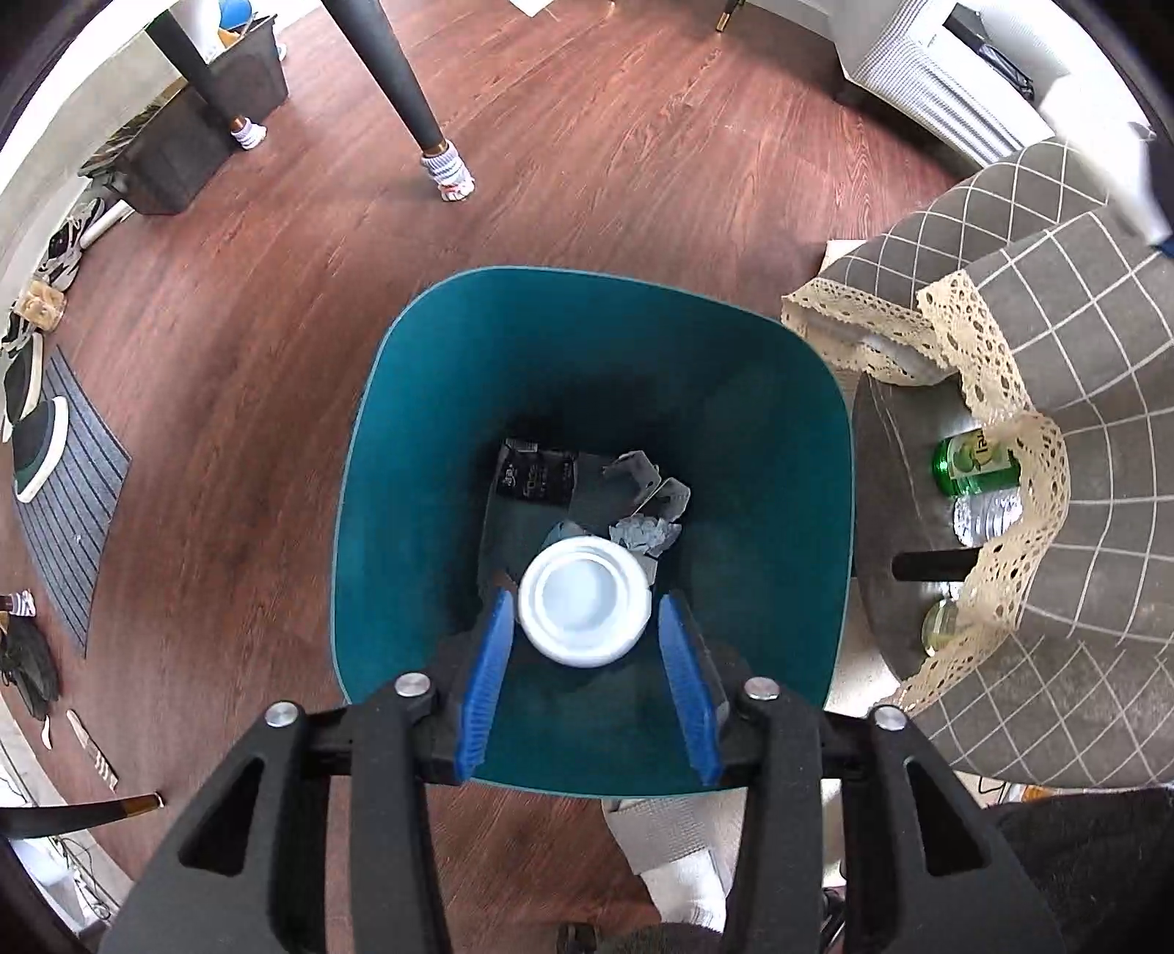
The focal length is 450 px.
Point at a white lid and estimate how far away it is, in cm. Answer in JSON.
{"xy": [583, 600], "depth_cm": 12.8}
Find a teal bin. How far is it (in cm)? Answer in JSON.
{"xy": [409, 410], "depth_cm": 21.3}
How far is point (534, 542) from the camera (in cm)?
44.1
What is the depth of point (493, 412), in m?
0.33
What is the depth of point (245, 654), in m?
0.40
